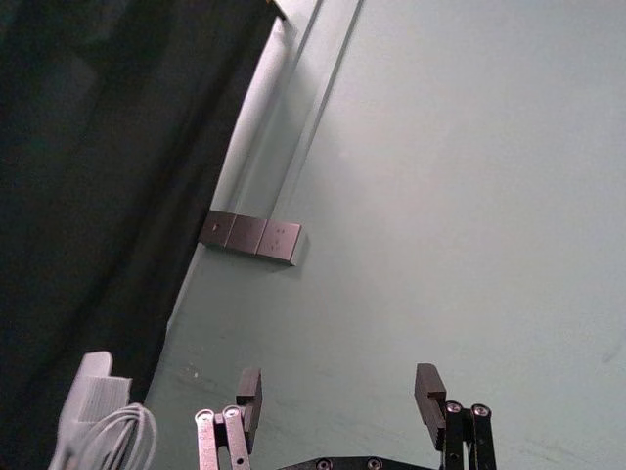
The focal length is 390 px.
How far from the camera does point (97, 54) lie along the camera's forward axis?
0.77 metres

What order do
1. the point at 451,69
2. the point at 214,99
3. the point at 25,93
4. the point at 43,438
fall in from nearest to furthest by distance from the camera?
the point at 25,93, the point at 43,438, the point at 451,69, the point at 214,99

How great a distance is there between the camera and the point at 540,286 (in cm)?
68.2

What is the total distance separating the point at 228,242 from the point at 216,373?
291 millimetres

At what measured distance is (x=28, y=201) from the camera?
0.71 m

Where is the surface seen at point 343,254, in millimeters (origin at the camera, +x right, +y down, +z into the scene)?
(68, 39, 832)

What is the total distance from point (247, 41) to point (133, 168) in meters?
0.51

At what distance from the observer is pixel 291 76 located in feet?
3.56

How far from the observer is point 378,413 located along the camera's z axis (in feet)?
2.28

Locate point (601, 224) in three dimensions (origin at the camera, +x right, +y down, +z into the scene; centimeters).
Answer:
(51.7, -2.0, 68.3)

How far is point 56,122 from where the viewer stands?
72.7cm

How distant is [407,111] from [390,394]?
0.62m

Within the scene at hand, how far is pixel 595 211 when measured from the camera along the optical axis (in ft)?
2.28

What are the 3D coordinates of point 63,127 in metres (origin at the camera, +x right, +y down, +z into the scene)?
(-0.482, -0.209, 0.737)

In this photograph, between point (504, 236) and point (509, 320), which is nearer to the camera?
point (509, 320)

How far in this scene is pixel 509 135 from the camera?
80.1cm

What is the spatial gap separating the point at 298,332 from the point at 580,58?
0.83m

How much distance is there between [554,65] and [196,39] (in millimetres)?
827

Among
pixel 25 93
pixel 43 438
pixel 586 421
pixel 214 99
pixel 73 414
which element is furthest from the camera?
pixel 214 99

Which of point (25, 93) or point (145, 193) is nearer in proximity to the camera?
point (25, 93)

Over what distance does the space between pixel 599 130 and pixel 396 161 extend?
15.39 inches

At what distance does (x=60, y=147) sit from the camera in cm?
73.6

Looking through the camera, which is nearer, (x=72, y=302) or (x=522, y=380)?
(x=522, y=380)
